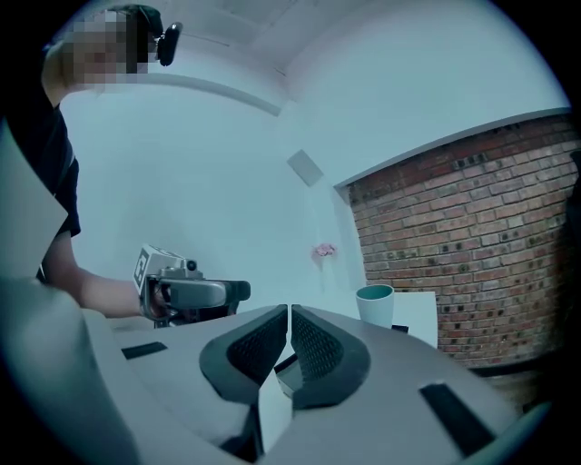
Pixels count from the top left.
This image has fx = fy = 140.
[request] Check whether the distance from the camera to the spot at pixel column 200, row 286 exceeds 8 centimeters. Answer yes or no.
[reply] Yes
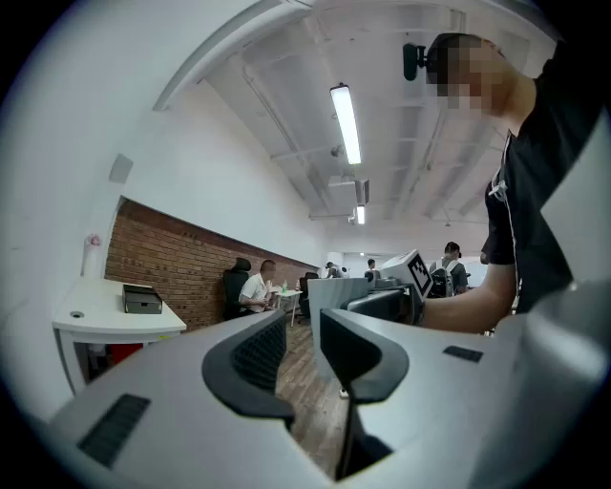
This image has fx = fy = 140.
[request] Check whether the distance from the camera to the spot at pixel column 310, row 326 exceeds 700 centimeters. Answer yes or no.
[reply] No
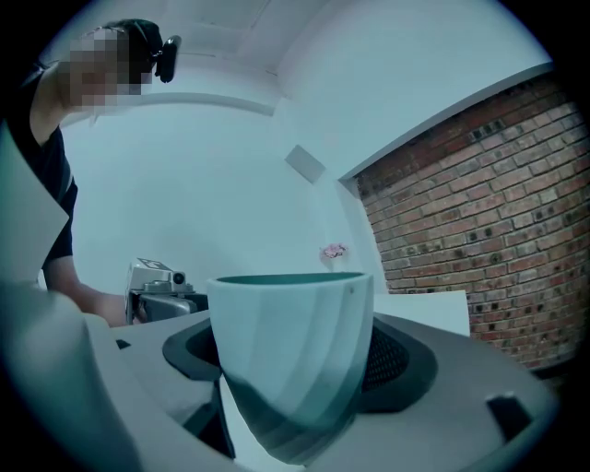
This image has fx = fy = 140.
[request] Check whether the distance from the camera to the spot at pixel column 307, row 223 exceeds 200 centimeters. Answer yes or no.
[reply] No
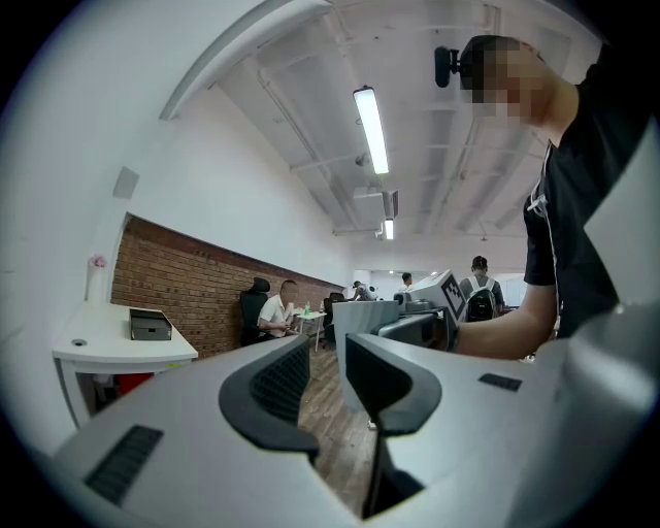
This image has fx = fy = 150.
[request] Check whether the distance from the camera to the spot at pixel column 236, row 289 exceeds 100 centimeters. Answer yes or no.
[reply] Yes
